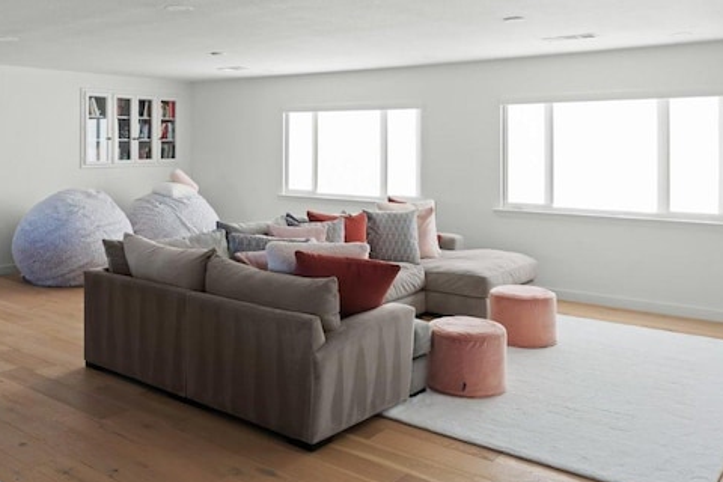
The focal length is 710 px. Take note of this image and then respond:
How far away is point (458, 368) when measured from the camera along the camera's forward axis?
4174mm

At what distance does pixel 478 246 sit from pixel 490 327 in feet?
10.4

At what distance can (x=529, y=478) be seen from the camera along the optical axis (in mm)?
3216

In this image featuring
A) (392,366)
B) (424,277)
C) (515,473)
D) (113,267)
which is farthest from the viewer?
(424,277)

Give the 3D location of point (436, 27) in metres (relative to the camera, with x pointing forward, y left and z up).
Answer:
(5.19, -0.55, 1.57)

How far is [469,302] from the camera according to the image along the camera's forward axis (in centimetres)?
576

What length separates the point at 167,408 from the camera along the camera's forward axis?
390 cm

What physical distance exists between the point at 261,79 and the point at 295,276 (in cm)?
571

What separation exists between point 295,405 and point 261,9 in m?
2.53

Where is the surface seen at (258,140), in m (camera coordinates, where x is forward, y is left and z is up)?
(9.09, 1.34, 1.30)

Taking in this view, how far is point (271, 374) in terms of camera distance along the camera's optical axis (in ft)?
11.5

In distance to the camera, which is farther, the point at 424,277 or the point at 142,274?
the point at 424,277

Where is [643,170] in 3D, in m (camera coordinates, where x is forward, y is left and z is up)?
(6.54, -2.56, 0.64)

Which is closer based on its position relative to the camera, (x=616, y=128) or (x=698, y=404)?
(x=698, y=404)

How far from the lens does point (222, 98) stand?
936 centimetres

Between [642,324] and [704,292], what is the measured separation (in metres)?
0.72

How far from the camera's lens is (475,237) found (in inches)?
291

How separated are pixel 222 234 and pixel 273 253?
97 cm

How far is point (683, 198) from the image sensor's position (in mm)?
6352

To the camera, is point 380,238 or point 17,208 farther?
point 17,208

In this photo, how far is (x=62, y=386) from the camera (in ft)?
13.8

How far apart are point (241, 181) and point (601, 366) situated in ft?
18.8

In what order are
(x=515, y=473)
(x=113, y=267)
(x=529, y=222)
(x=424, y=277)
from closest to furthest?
1. (x=515, y=473)
2. (x=113, y=267)
3. (x=424, y=277)
4. (x=529, y=222)
